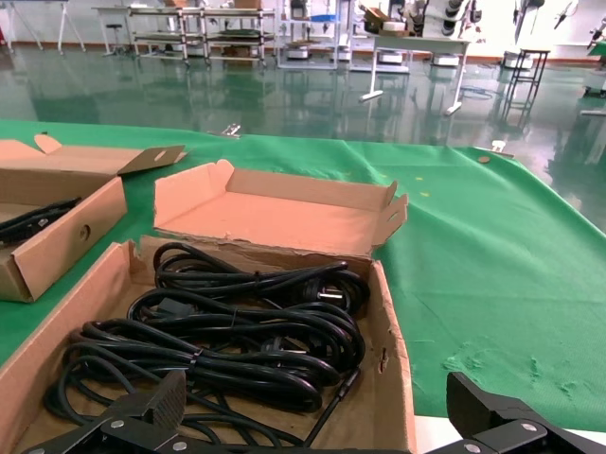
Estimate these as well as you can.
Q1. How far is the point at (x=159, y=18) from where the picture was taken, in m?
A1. 4.546 m.

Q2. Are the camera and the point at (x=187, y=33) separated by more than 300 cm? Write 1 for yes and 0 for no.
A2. 1

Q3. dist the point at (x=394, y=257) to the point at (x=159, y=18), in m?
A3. 5.253 m.

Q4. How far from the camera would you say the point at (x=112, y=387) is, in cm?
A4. 27.7 cm.

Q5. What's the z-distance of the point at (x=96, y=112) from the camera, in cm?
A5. 317.4 cm.

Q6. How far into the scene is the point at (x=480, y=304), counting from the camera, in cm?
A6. 36.0 cm.

